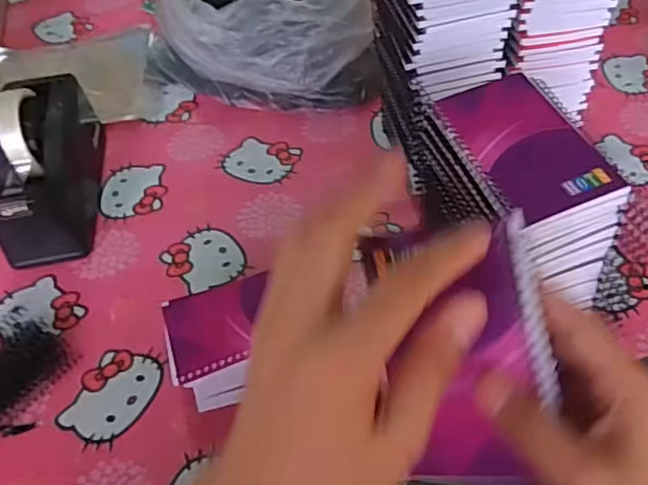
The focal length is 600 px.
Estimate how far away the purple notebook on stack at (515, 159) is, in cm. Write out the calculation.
Opposite edges: (442, 202), (594, 146)
Physical size ≈ 10.7 cm
Size in the image = √((594 - 442)² + (202 - 146)²) = 162 px
Distance from the camera = focal length · physical size / size in the image = 600 · 10.7 / 162 = 39.6 cm
